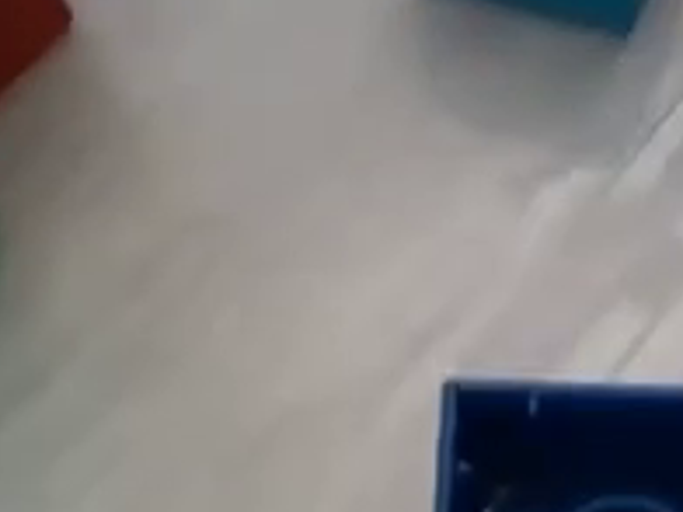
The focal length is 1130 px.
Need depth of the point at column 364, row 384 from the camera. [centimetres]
12.4
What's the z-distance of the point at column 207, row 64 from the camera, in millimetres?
150
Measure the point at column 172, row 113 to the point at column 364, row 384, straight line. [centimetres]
4.5
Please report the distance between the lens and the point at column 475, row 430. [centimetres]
9.9
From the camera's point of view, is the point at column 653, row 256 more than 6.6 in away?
No
